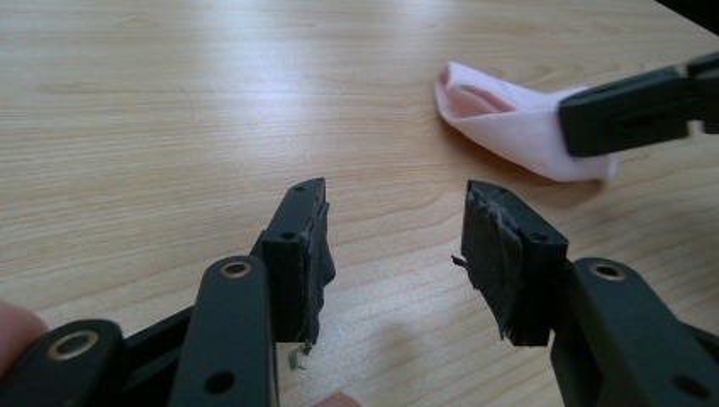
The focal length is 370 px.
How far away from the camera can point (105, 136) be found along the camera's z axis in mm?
145

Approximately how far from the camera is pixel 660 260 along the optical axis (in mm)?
167

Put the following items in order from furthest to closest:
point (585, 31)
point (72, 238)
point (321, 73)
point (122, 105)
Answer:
1. point (585, 31)
2. point (321, 73)
3. point (122, 105)
4. point (72, 238)

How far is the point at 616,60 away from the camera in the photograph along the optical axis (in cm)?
31.6

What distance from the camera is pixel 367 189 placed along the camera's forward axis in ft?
0.51

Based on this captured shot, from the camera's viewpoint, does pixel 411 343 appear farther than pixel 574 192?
No

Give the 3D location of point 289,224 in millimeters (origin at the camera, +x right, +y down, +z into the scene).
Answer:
(-15, 4, 77)

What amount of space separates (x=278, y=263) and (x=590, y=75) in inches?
12.13

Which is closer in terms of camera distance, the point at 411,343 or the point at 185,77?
the point at 411,343

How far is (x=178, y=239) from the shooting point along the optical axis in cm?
12.3

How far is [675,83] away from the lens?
0.444ft

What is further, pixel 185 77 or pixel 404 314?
pixel 185 77

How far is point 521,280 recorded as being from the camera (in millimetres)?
72

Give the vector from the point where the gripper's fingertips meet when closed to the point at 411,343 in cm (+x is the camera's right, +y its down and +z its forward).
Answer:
(0.7, 4.3, 0.6)

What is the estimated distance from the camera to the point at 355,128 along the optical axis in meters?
0.18

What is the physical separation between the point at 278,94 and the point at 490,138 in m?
0.11

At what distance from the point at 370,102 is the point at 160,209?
117 mm

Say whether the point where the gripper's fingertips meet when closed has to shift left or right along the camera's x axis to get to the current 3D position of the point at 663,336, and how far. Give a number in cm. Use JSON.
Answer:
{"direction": "right", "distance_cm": 3.3}

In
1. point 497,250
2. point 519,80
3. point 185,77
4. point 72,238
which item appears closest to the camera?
point 497,250

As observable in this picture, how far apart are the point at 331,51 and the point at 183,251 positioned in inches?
6.07

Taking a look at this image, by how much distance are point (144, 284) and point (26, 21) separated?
0.540 feet

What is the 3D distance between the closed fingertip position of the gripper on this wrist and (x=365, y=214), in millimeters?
37

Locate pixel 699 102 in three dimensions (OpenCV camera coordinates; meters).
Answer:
(0.124, -0.037, 0.133)

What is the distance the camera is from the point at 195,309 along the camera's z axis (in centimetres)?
6.0

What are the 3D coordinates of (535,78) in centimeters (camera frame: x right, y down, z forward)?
(12.4, -8.8, 25.8)

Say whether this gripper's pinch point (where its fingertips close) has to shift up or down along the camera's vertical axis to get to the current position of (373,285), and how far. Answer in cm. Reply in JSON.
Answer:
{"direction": "down", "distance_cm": 2.7}

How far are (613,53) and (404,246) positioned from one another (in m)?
0.32
